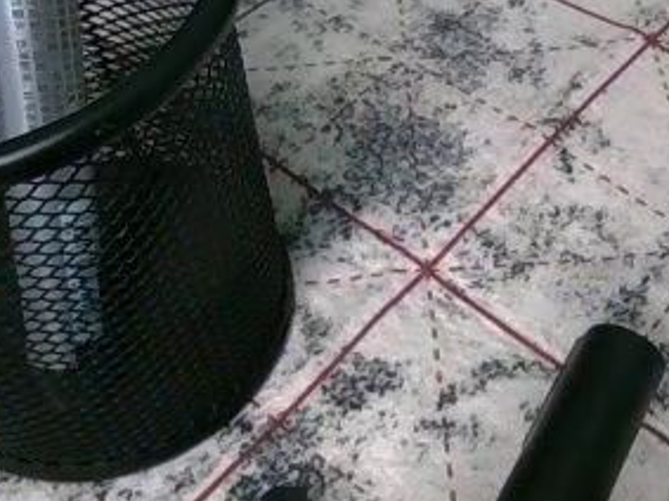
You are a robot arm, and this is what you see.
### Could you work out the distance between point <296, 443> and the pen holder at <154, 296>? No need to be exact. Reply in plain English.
5 cm

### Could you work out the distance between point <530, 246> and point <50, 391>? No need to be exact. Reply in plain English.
11 cm

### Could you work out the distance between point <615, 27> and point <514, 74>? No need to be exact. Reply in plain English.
4 cm

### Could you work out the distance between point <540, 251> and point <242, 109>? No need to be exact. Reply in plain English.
9 cm

